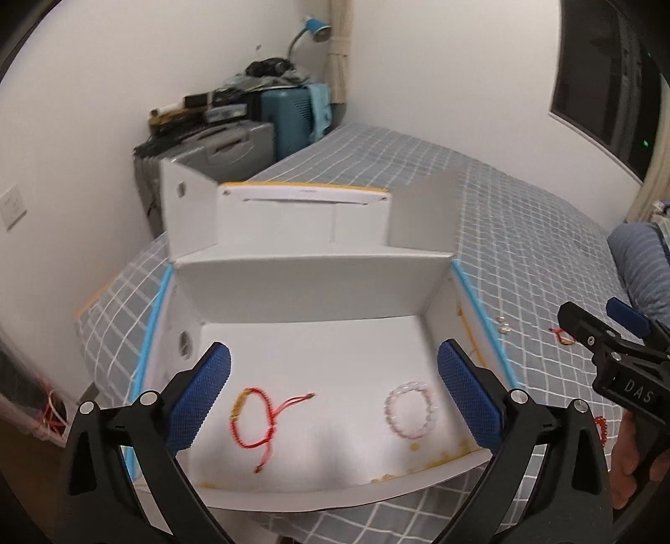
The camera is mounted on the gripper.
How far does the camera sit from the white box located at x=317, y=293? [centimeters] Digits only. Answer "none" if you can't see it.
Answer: 30.9
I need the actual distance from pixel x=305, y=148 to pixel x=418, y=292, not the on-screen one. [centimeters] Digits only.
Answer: 79.7
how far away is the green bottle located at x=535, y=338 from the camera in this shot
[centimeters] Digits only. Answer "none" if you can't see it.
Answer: none
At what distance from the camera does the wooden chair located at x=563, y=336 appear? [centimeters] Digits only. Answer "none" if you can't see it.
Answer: none
